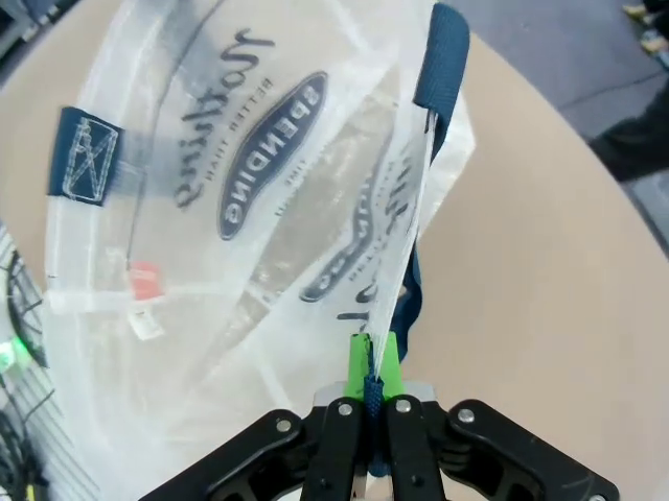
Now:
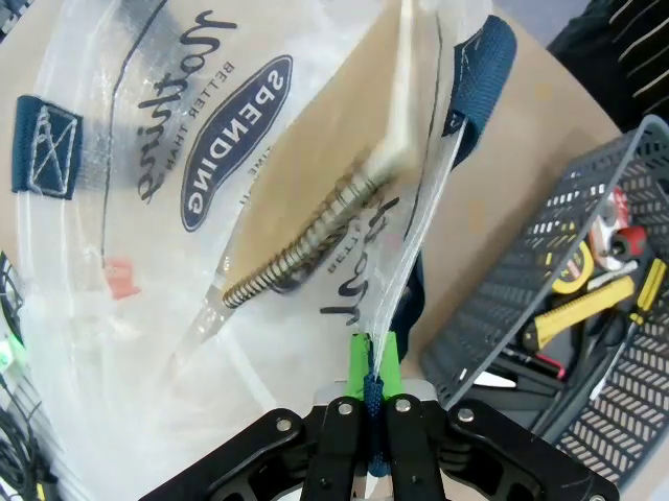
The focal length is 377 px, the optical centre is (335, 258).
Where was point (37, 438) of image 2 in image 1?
[31, 440]
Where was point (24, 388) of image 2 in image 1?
[22, 391]
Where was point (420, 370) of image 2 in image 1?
hidden
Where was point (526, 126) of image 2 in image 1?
[516, 163]
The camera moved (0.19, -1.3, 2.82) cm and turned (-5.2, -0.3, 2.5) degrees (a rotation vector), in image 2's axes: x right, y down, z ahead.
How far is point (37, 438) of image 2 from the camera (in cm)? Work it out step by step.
Match in image 1: (31, 440)
Lens distortion: too large to triangulate
Depth by eye ≈ 47.0 cm
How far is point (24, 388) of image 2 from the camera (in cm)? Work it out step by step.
Match in image 1: (22, 391)
Lens distortion: too large to triangulate
Depth by eye ≈ 47.3 cm
